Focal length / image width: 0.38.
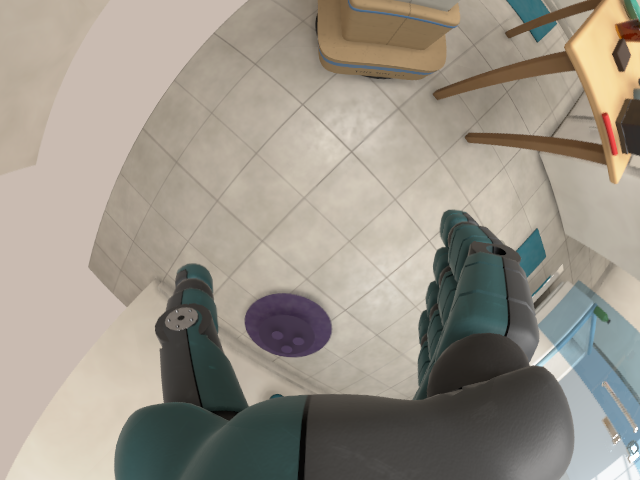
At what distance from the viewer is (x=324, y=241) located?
1.191 meters

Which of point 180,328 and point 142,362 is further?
point 142,362

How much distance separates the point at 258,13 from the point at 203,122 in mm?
592

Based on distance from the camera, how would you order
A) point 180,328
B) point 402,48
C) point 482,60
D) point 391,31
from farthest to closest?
point 482,60, point 402,48, point 391,31, point 180,328

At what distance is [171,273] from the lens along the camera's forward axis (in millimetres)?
1272

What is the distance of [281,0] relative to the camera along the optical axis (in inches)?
29.08

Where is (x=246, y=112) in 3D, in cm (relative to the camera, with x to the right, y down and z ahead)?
(-32.6, -56.5, 95.8)

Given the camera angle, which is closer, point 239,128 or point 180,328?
point 180,328

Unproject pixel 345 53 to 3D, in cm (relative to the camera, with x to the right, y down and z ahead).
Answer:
(9.1, -66.6, 70.1)

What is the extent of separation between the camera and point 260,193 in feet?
3.612

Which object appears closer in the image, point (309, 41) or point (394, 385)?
point (309, 41)

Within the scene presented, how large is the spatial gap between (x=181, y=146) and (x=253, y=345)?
1.258 meters

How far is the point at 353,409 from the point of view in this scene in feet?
0.095

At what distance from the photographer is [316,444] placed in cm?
2.1

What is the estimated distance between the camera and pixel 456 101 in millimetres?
916

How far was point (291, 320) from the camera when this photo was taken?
126.8cm

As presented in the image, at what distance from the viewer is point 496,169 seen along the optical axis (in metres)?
1.032

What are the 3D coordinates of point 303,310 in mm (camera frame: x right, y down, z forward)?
(-91, 387, 1314)

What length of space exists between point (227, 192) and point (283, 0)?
982mm

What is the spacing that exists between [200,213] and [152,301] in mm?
609

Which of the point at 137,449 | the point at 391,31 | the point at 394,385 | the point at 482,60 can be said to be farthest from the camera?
the point at 394,385

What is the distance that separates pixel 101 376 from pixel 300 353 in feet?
3.800

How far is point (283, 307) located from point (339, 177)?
74.8 centimetres
